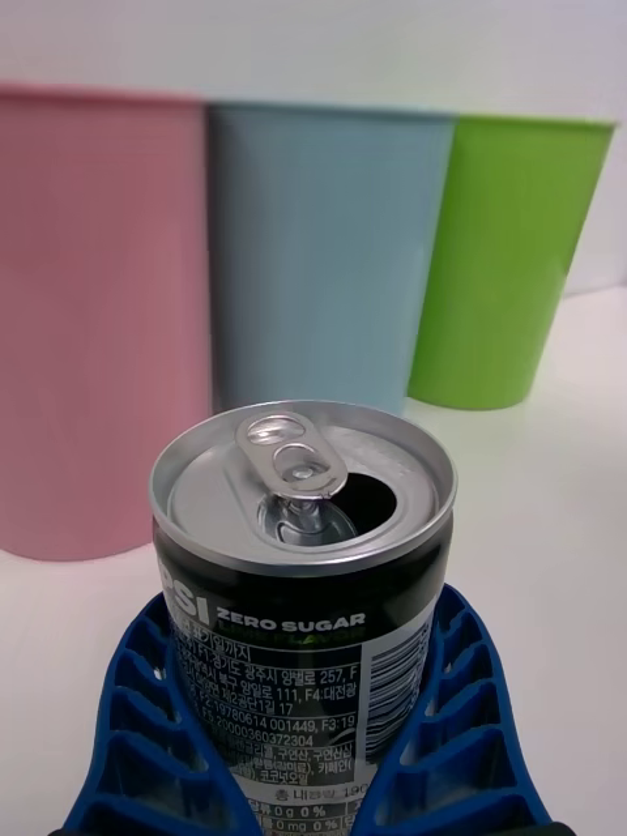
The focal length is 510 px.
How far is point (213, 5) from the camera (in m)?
0.34
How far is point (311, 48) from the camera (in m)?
0.38
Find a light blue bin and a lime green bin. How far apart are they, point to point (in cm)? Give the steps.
Light blue bin: at (320, 254), depth ≈ 29.0 cm
Lime green bin: at (512, 216), depth ≈ 36.7 cm
Offset in the image plane ≈ 14.9 cm
Depth offset = 36.7 - 29.0 = 7.7 cm
Straight-line distance = √(offset in the image plane² + depth offset²) = √(14.9² + 7.7²) = 16.8 cm
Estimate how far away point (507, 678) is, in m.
0.24
